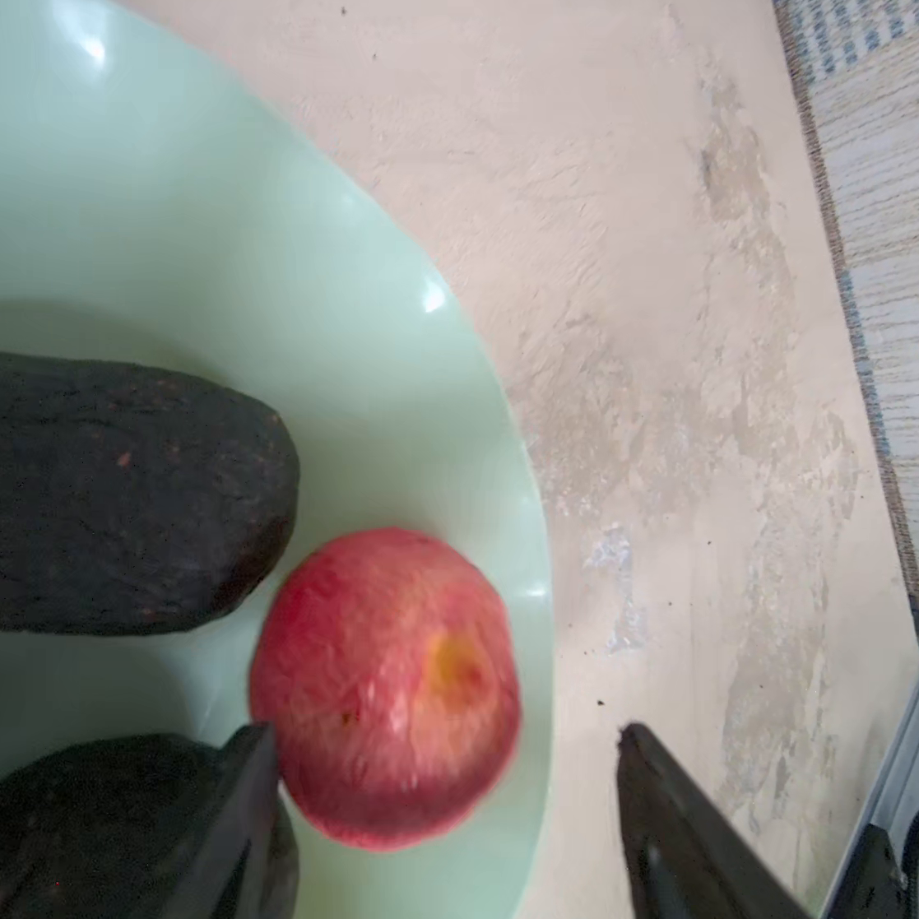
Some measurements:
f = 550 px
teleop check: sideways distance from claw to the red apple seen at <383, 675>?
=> left by 0.4 in
